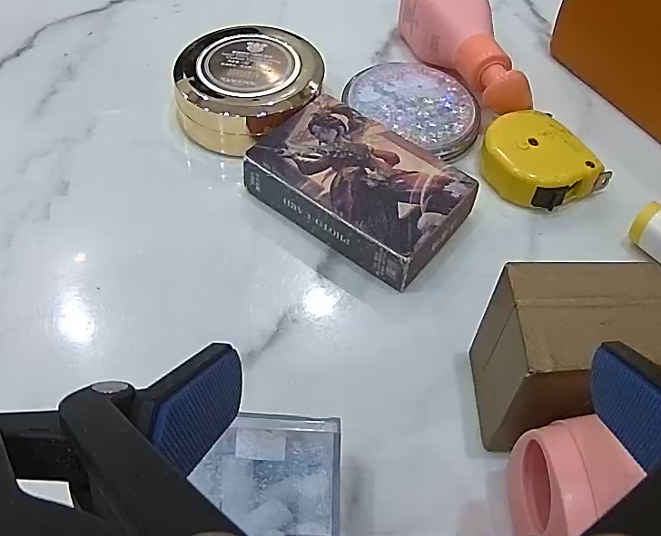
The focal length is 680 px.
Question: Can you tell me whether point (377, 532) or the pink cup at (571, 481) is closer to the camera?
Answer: The nearer one is the pink cup at (571, 481).

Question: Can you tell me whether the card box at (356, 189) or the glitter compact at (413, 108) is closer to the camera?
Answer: The nearer one is the card box.

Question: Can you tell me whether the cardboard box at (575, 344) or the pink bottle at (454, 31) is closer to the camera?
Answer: The nearer one is the cardboard box.

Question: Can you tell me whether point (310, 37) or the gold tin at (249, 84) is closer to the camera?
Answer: The nearer one is the gold tin at (249, 84).

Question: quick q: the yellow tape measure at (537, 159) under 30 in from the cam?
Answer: Yep

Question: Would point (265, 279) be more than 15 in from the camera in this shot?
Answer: Nope

